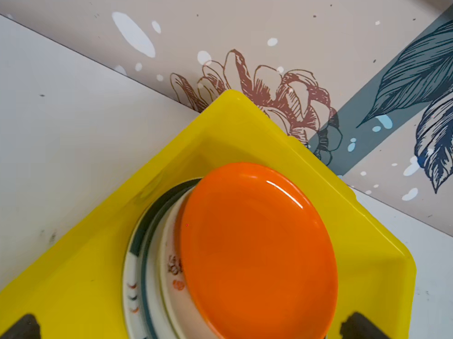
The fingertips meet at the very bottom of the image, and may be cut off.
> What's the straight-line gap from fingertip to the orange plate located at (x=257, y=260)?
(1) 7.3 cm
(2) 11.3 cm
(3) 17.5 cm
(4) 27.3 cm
3
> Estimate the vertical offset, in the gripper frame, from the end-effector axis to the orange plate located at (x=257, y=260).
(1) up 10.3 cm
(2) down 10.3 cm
2
